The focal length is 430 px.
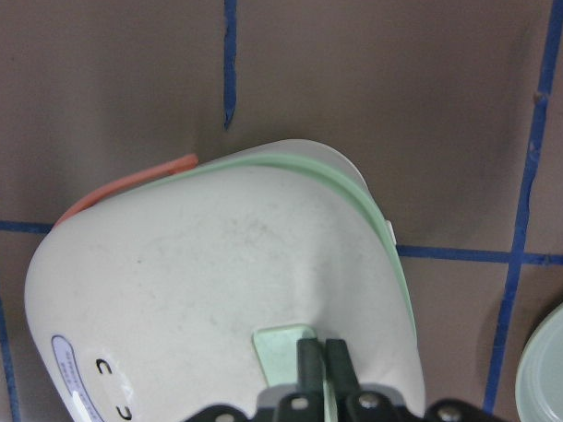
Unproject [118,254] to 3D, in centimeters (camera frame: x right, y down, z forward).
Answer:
(-7.5, 2.0, 19.7)

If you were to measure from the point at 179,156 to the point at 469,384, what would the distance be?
335 millimetres

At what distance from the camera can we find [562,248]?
13.57 inches

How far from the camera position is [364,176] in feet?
1.161

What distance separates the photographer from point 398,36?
32.3cm

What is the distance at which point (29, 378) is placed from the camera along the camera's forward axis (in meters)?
0.464

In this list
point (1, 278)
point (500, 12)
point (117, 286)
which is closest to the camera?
point (117, 286)

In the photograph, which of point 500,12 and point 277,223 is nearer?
point 277,223

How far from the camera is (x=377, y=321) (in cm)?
18.1

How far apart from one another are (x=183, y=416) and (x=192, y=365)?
93mm

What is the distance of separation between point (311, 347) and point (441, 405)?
0.052m

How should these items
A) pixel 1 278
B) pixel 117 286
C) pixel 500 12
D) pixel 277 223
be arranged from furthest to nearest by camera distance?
pixel 1 278 > pixel 500 12 > pixel 117 286 > pixel 277 223

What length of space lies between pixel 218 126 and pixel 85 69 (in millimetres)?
124

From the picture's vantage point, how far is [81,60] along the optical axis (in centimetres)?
36.6

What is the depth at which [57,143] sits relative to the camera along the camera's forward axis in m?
0.389

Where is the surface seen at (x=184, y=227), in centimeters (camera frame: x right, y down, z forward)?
(-4.2, 0.7, 18.6)

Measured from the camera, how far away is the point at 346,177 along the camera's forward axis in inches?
8.15

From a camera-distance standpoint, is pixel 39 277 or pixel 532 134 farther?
pixel 532 134

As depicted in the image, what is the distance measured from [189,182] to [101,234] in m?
0.051

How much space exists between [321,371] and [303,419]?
0.106ft

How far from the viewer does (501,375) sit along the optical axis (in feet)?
1.249

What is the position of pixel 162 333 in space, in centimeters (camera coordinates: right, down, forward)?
(-5.4, 5.6, 19.6)

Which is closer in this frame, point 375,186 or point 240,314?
point 240,314
